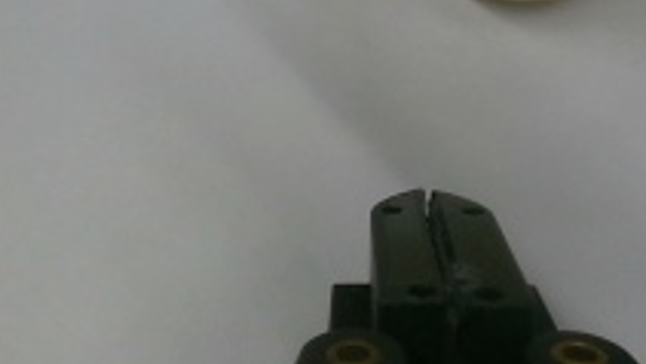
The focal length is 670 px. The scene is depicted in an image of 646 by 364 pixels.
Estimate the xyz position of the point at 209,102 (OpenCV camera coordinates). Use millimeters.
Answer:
(-25, -17, 150)

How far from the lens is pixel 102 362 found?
124mm

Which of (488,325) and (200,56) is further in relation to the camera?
(200,56)

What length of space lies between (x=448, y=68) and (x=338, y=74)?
26 mm

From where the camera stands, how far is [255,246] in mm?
135

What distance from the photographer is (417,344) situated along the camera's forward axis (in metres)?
0.077

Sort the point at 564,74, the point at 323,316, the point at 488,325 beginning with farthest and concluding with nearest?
the point at 564,74 → the point at 323,316 → the point at 488,325

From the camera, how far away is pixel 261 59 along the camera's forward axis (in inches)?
6.12

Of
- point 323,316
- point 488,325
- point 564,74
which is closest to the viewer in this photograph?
point 488,325

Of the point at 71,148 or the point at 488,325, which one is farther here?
the point at 71,148

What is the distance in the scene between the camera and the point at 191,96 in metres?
0.151

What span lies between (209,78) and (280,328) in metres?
0.060

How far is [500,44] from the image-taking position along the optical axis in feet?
0.521

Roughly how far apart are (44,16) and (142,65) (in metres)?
0.027

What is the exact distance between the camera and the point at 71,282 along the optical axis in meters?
0.131

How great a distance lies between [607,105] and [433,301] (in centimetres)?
9.7

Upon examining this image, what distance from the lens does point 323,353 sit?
72mm

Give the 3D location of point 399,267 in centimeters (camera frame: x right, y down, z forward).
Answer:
(1.0, 1.1, 8.4)

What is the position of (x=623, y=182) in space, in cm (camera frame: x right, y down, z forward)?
(6.6, 0.0, 14.3)

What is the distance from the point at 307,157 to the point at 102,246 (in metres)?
0.045

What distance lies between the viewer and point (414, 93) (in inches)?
5.99

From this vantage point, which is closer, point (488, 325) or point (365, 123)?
point (488, 325)

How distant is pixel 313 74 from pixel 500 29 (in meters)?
0.047
